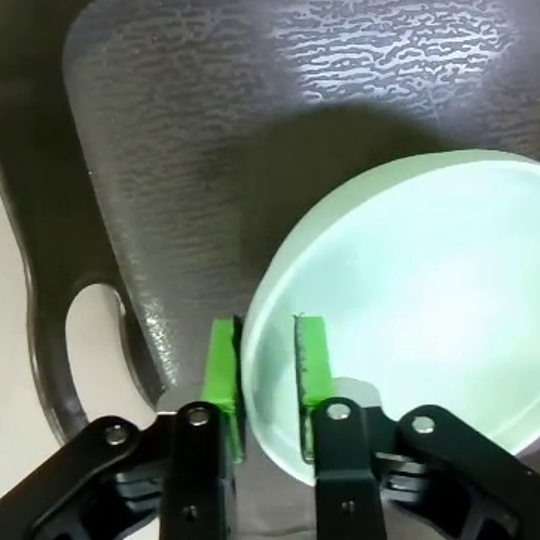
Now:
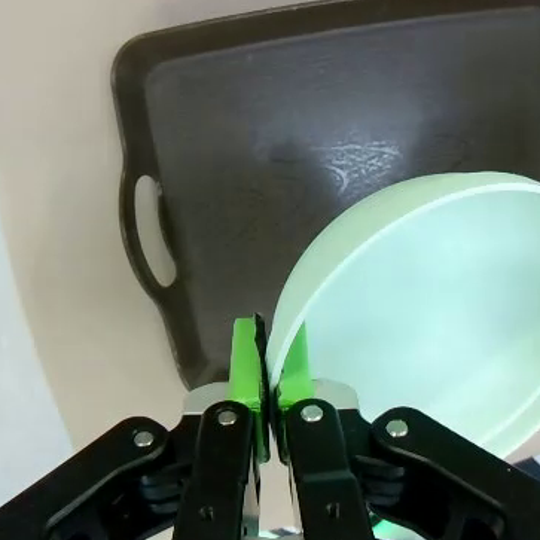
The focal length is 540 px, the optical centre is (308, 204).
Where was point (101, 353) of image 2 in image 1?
hidden
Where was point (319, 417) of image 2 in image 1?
on the gripper
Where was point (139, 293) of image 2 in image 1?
hidden
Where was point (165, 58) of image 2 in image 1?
out of view
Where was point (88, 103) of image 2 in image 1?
out of view
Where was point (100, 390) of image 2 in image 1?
out of view
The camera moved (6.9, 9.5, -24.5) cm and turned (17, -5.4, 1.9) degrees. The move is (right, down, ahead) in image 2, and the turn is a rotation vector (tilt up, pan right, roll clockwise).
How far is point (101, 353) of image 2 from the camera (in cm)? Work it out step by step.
In image 1: hidden, so can't triangulate
Estimated depth ≈ 41.7 cm
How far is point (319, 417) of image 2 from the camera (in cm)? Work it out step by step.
In image 1: it moves with the camera, so can't triangulate
Estimated depth ≈ 10.5 cm
